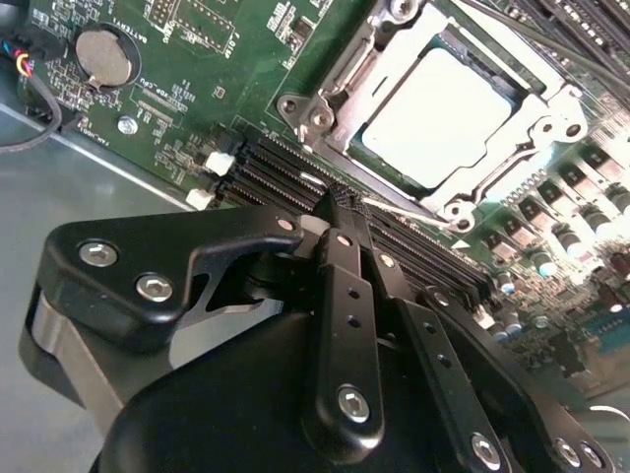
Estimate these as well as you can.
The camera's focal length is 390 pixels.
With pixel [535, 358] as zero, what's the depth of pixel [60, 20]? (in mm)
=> -89
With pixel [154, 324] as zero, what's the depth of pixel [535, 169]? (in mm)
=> 93
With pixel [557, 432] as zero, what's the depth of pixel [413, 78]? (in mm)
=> 54
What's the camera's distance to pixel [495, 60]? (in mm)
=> 131
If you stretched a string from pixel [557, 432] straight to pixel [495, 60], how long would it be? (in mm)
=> 112
